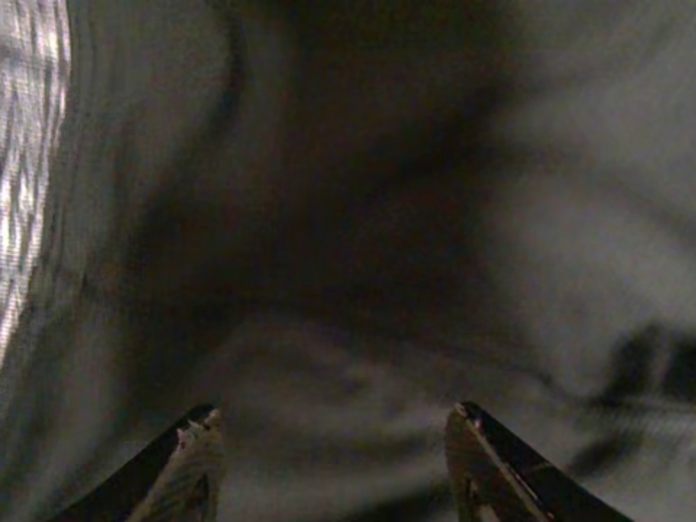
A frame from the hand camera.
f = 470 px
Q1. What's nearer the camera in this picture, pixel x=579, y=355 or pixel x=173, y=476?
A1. pixel x=173, y=476

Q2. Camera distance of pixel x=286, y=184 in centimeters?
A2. 12

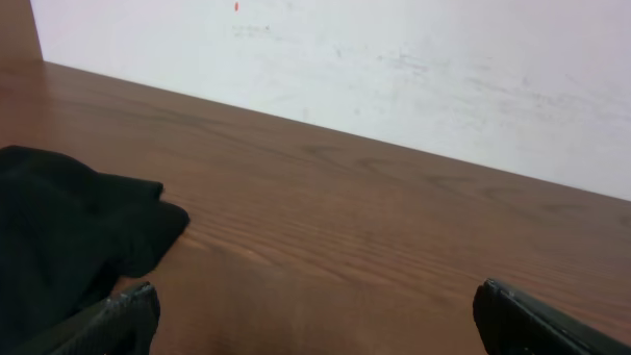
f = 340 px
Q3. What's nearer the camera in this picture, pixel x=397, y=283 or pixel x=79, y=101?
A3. pixel x=397, y=283

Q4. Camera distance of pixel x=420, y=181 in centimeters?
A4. 52

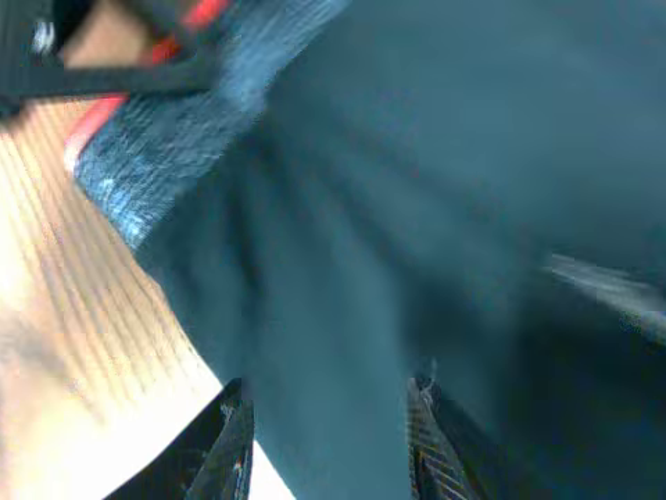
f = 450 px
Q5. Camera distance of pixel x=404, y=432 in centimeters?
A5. 16

